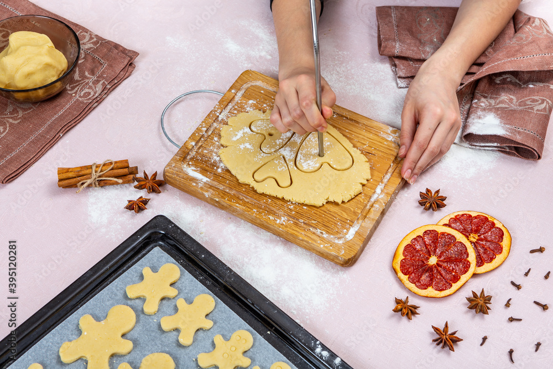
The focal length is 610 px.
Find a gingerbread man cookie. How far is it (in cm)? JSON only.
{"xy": [189, 318], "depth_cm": 65.5}
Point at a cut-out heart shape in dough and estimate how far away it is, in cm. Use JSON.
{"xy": [329, 157], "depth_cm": 75.8}
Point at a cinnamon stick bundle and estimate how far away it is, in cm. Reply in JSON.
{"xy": [105, 175], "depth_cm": 76.6}
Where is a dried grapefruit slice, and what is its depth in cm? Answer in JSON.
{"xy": [434, 261], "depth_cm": 68.9}
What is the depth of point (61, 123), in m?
0.821
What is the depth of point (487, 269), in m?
0.687
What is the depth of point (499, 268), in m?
0.696
